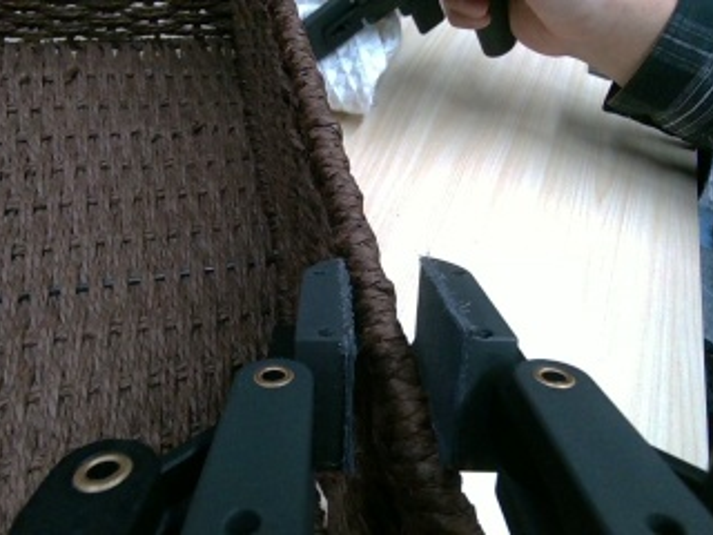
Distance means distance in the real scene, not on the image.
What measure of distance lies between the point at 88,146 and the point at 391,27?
18.2 cm

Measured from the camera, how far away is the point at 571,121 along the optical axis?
0.37m

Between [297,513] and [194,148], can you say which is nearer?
[297,513]

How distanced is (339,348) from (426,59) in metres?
0.36

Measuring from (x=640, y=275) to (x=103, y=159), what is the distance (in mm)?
307

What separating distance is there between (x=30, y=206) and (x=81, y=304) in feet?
0.20

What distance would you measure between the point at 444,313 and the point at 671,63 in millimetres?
304

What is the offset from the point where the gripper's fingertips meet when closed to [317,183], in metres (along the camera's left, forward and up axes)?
(0.018, 0.033, 0.033)

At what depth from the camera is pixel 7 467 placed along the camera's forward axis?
0.17 m

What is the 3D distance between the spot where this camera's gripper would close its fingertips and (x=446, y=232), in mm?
176

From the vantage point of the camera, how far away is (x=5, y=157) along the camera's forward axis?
23.3 centimetres

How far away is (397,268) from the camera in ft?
0.85

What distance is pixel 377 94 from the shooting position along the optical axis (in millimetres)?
349

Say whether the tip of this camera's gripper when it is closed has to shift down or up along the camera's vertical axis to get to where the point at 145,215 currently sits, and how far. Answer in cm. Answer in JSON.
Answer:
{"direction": "up", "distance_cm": 3.3}

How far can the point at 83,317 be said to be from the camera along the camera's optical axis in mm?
200

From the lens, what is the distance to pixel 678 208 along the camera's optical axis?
0.34 metres

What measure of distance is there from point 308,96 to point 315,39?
0.14 metres

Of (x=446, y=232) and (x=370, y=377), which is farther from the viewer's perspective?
(x=446, y=232)

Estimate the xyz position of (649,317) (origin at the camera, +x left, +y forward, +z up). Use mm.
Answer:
(-162, 272, -28)

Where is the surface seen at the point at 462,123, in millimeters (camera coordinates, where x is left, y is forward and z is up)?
(-75, 347, 102)

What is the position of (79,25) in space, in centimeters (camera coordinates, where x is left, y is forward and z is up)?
(16.2, 27.4, 14.1)

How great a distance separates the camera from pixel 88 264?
21.2 centimetres

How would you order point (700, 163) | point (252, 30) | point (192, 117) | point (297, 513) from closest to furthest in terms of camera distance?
point (297, 513), point (252, 30), point (192, 117), point (700, 163)

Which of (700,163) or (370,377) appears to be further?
(700,163)

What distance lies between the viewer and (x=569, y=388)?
6.8 centimetres

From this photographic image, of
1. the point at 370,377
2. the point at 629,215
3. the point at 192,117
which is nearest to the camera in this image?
the point at 370,377

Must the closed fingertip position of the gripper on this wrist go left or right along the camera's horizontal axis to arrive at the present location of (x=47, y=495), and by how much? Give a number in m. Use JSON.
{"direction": "left", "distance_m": 0.040}
